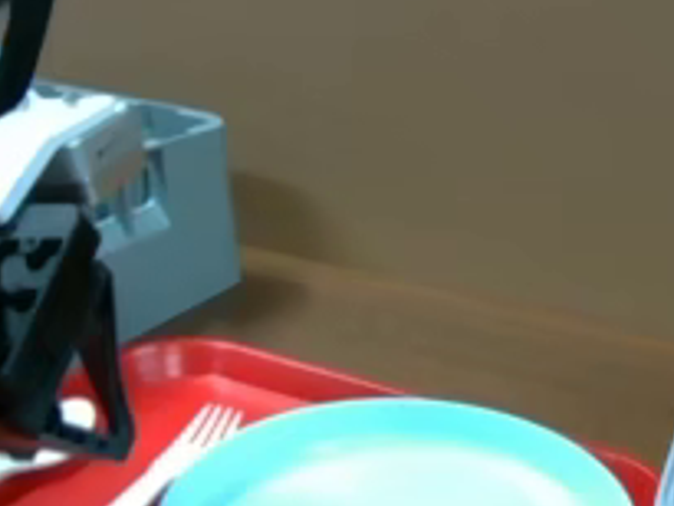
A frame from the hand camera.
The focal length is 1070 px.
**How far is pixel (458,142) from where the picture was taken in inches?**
About 25.3 in.

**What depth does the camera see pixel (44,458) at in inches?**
About 18.7 in.

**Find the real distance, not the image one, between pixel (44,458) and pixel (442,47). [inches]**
About 12.4 in.

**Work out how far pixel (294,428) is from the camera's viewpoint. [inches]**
About 18.7 in.

